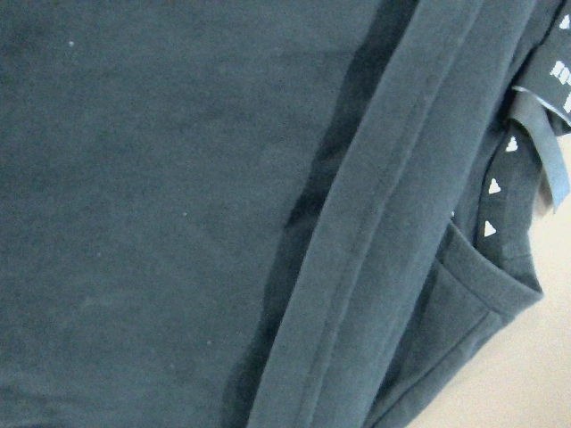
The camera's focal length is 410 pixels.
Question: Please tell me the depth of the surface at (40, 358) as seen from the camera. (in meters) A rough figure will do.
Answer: Depth: 0.14 m.

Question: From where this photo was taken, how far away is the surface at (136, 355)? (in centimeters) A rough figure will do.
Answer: It's 15 cm away.

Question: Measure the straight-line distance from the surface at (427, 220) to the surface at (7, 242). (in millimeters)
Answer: Around 154 mm.

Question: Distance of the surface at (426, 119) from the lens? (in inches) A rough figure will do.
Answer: Somewhere near 6 in.

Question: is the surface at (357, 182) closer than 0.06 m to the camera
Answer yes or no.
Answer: No

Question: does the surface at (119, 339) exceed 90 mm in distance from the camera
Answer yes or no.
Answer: Yes

